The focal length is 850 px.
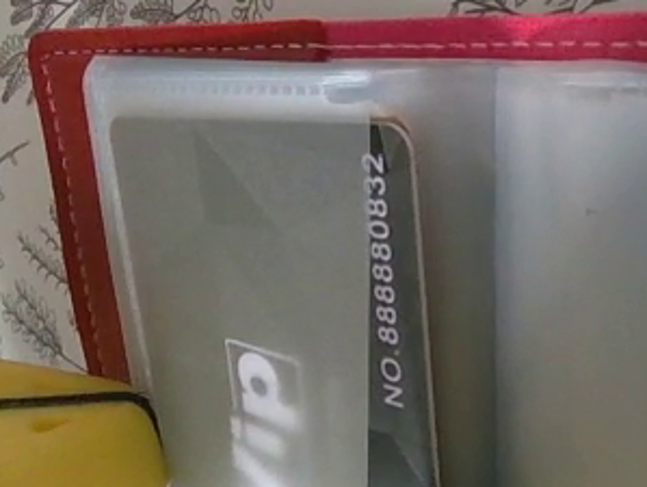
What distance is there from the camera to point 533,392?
0.082m

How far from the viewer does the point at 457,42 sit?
8.5 cm

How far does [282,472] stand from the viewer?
109mm

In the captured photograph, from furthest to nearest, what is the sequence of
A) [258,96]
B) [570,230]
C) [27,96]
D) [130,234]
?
[27,96], [130,234], [258,96], [570,230]

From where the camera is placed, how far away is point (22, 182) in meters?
0.175

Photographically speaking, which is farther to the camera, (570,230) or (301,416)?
(301,416)

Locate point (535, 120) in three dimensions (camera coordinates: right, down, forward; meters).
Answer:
(0.020, -0.012, 0.077)

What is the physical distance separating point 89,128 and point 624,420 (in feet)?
0.278

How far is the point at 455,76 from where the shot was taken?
82 mm

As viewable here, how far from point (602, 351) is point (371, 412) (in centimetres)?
2.9

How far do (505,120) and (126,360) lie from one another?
8.5 centimetres

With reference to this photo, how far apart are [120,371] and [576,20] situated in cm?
9.8

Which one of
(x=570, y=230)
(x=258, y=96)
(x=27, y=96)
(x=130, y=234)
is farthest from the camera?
(x=27, y=96)

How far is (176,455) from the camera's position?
129mm

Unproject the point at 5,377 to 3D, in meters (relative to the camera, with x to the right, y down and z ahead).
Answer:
(-0.048, 0.020, 0.135)

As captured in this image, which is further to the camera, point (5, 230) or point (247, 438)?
point (5, 230)

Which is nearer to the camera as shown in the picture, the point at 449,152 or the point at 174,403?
the point at 449,152

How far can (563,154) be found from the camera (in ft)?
0.247

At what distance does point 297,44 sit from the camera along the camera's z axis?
0.337 ft

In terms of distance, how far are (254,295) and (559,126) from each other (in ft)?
0.151

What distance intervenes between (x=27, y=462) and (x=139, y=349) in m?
0.025

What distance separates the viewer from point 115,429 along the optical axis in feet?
0.405

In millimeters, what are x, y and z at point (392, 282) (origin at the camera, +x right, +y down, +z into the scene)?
(7, 4, 88)
